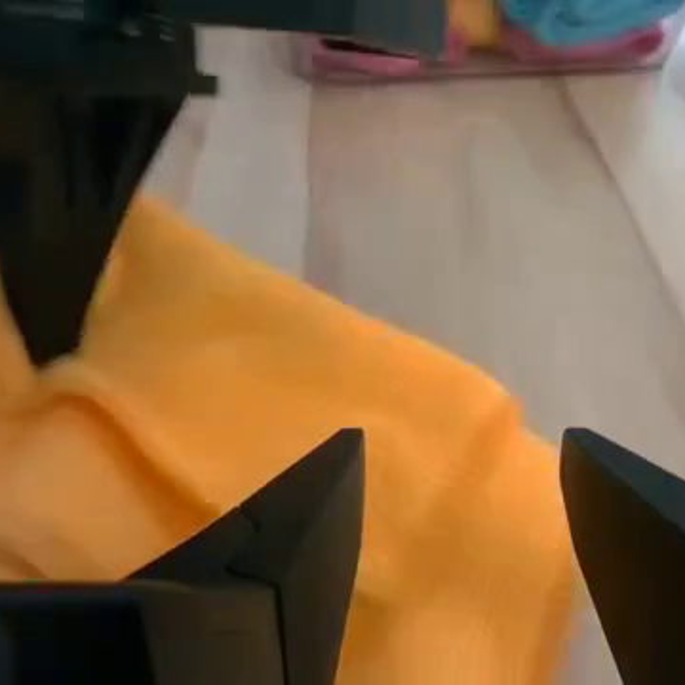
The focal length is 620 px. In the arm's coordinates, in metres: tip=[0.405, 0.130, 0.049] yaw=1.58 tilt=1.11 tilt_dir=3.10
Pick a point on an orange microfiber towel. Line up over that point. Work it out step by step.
Orange microfiber towel: at (61, 467)
Where the gripper would land: (444, 564)
Offset right in the picture ≈ -0.088 m
Offset up in the picture ≈ 0.015 m
Picture right, in the arm's axes = (cos(yaw), sin(yaw)) = (cos(1.58), sin(1.58)) = (-0.009, 1.000)
Picture up, in the arm's axes = (-sin(yaw), cos(yaw)) = (-1.000, -0.009)
Move = offset right × picture right + offset up × picture up = -0.088 × (-0.009, 1.000) + 0.015 × (-1.000, -0.009) = (-0.014, -0.088) m
Target = tip + move = (0.405, 0.130) + (-0.014, -0.088) = (0.391, 0.042) m
Length of the move = √((-0.014)² + (-0.088)²) = 0.089 m
Already lined up (within 0.02 m)? 0.089 ≥ 0.02, so no
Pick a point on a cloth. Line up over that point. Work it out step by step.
Cloth: at (556, 29)
Where the gripper would land: (444, 564)
Offset right in the picture ≈ 0.064 m
Offset up in the picture ≈ 0.275 m
Picture right, in the arm's axes = (cos(yaw), sin(yaw)) = (cos(1.58), sin(1.58)) = (-0.009, 1.000)
Picture up, in the arm's axes = (-sin(yaw), cos(yaw)) = (-1.000, -0.009)
Move = offset right × picture right + offset up × picture up = 0.064 × (-0.009, 1.000) + 0.275 × (-1.000, -0.009) = (-0.276, 0.062) m
Target = tip + move = (0.405, 0.130) + (-0.276, 0.062) = (0.129, 0.192) m
Length of the move = √((-0.276)² + 0.062²) = 0.283 m
Already lined up (within 0.02 m)? 0.283 ≥ 0.02, so no
